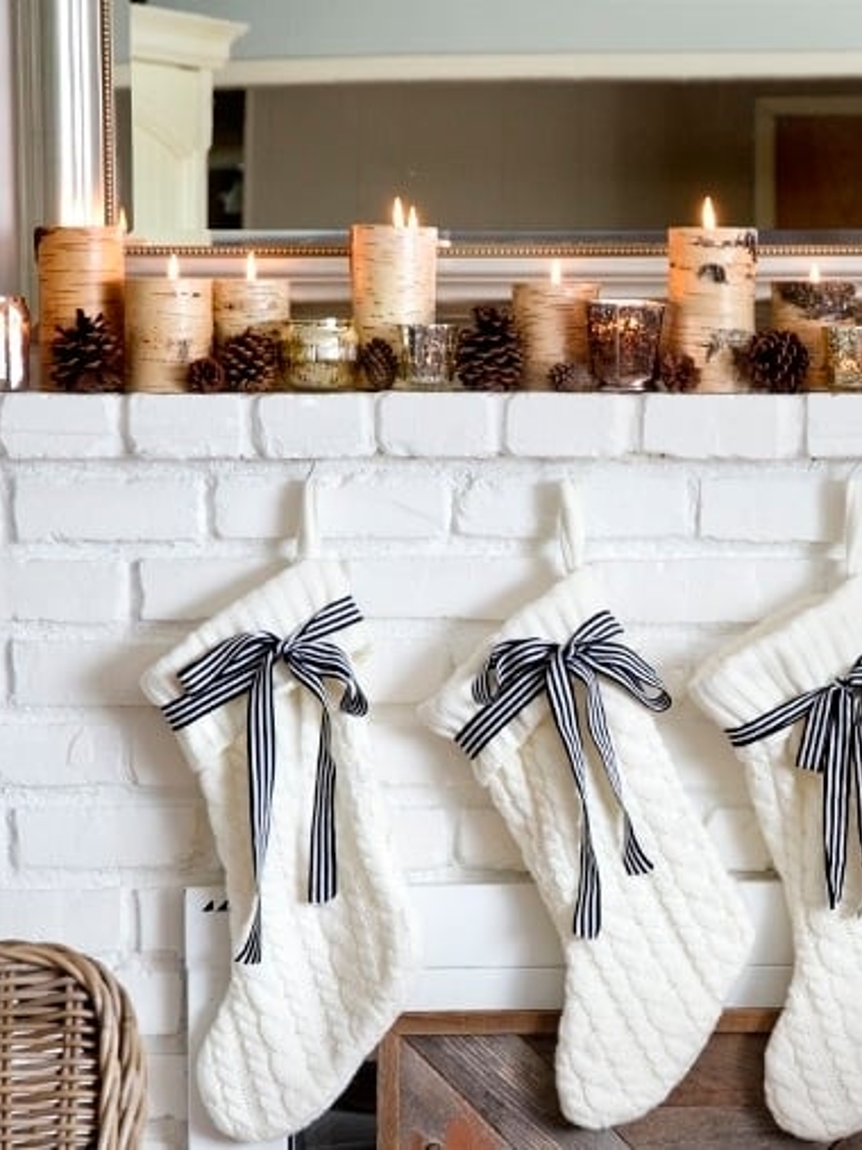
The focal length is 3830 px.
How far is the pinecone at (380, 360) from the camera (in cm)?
330.6
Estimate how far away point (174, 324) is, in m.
3.311
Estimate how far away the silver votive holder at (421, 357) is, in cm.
329.8
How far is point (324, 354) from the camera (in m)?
3.305
